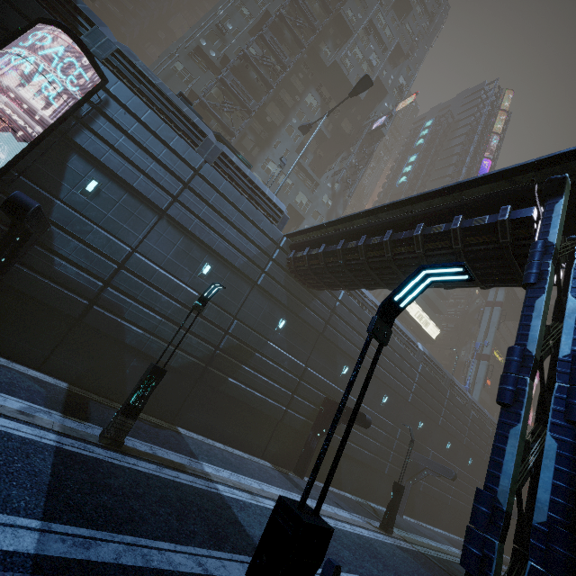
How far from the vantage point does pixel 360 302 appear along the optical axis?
22469 millimetres

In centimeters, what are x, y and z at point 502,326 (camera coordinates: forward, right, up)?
(6225, 4640, -827)

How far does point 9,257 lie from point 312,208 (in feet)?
105

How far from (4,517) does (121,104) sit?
48.7 feet

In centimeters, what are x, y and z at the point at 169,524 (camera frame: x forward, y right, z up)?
(635, -261, -521)

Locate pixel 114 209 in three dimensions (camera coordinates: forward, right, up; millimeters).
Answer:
(12820, -7712, 3506)

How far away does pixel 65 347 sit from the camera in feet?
38.5

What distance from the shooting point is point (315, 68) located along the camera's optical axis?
38.4m

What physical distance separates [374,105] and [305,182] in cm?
1810

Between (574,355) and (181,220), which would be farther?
(181,220)

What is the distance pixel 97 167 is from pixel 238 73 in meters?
25.5

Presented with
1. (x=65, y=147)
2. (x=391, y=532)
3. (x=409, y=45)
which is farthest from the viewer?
(x=409, y=45)

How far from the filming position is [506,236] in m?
8.42

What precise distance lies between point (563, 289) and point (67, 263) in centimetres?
1769

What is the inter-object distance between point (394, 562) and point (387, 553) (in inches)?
30.9

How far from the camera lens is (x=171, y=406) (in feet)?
46.1

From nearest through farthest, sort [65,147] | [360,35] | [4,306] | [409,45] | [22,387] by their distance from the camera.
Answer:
1. [22,387]
2. [4,306]
3. [65,147]
4. [360,35]
5. [409,45]

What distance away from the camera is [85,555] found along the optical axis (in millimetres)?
4477

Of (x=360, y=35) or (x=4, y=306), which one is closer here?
(x=4, y=306)

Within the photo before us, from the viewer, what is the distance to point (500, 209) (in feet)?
28.3

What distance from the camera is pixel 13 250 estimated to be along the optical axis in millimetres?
10023

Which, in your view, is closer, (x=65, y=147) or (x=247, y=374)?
(x=65, y=147)

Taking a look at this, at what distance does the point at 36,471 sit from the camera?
573cm
